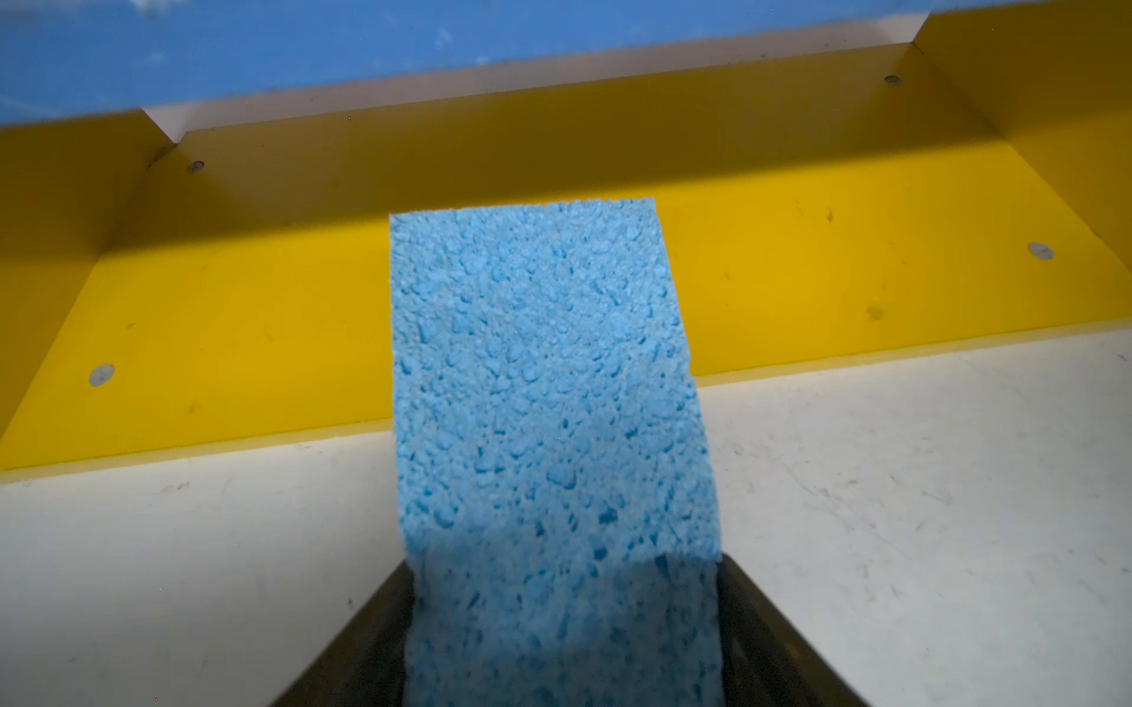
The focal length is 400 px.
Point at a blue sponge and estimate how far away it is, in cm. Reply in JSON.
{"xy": [556, 487], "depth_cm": 9.2}
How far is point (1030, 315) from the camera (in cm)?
16.9
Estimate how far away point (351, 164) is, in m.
0.229
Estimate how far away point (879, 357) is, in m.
0.169
